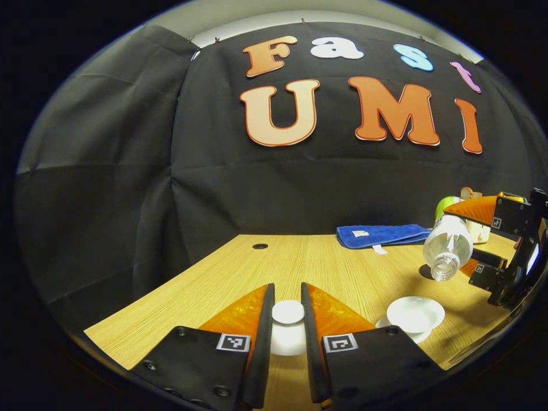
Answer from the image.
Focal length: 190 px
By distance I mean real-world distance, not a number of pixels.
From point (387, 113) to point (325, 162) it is three hundred thirty-nine millimetres.
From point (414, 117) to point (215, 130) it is eight hundred millimetres.
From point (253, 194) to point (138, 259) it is five hundred eighteen millimetres.
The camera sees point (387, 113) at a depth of five hundred two millimetres.
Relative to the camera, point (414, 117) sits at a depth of four hundred sixty-seven millimetres.
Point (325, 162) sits six hundred twenty-four millimetres from the camera.
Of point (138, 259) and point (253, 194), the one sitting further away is point (253, 194).
